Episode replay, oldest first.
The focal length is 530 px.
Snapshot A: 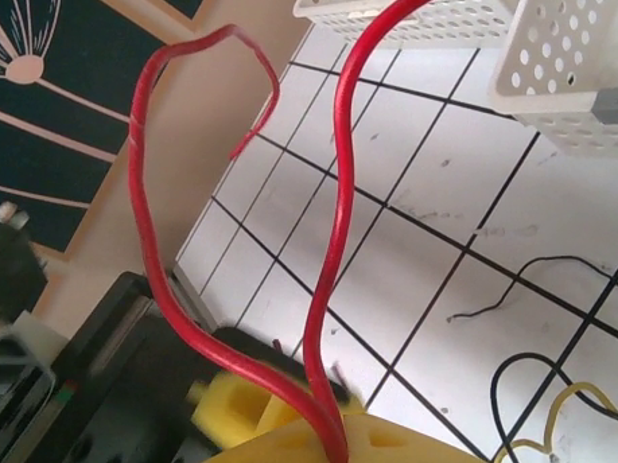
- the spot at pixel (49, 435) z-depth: 13 cm.
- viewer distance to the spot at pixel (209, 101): 73 cm.
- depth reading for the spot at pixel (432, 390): 34 cm.
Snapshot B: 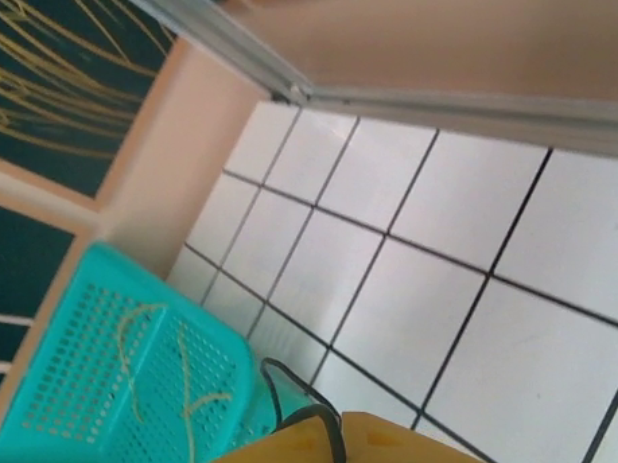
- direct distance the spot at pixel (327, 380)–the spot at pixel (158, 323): 28 cm.
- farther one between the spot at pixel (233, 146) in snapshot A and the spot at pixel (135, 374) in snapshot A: The spot at pixel (233, 146) in snapshot A.
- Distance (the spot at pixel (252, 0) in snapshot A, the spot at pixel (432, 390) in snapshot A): 58 cm.
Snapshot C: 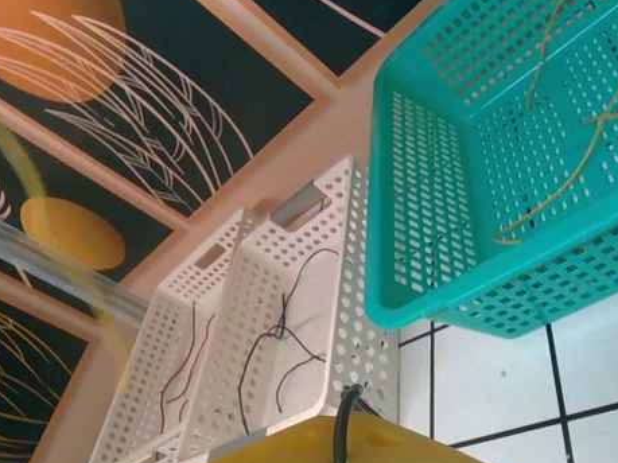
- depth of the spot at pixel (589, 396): 30 cm.
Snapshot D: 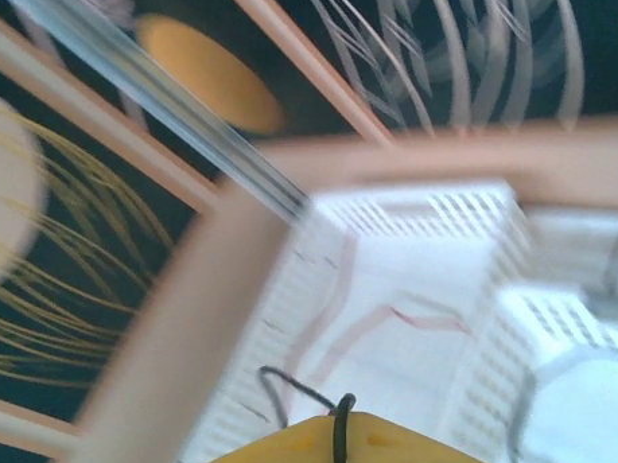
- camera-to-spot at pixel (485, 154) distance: 48 cm.
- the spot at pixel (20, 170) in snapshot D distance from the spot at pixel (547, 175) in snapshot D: 54 cm.
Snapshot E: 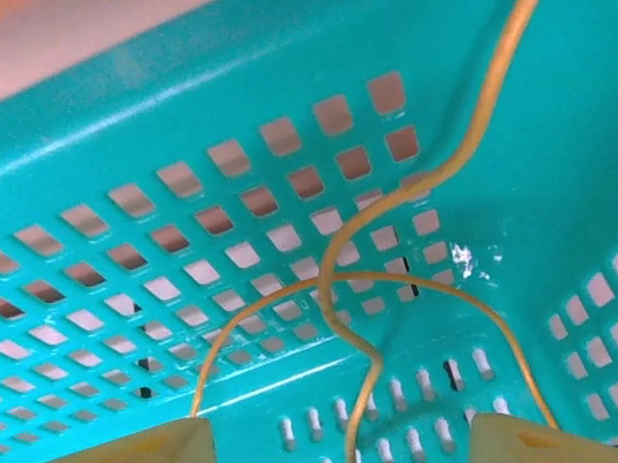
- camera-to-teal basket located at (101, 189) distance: 10 cm.
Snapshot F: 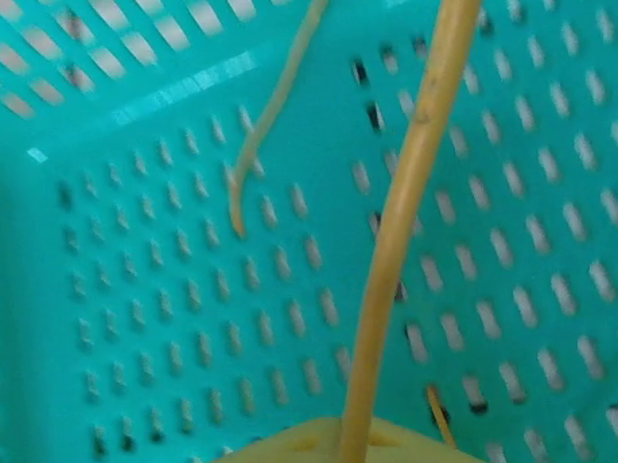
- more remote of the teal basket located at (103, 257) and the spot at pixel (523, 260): The teal basket located at (103, 257).
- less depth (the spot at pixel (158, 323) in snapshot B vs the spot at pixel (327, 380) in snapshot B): The spot at pixel (327, 380) in snapshot B.
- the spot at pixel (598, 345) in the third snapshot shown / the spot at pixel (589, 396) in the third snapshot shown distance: 3 cm.
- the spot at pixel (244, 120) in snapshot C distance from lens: 69 cm.
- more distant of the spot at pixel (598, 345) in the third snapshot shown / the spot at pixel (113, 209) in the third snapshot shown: The spot at pixel (113, 209) in the third snapshot shown.
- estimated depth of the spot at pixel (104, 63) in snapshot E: 9 cm.
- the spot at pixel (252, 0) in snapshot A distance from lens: 72 cm.
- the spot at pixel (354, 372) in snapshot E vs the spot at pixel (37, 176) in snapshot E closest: The spot at pixel (37, 176) in snapshot E.
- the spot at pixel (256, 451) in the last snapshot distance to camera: 8 cm.
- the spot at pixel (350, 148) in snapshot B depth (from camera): 50 cm.
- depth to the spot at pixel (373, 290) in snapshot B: 41 cm.
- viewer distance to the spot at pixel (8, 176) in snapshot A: 66 cm.
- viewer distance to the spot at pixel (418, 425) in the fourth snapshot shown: 46 cm.
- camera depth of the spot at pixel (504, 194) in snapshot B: 36 cm.
